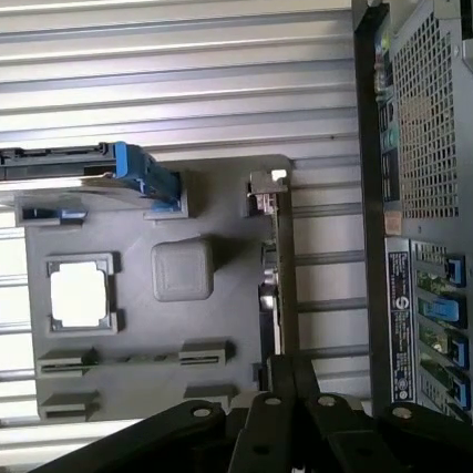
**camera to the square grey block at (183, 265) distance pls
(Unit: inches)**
8.4 in

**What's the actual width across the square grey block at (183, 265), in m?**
0.029 m

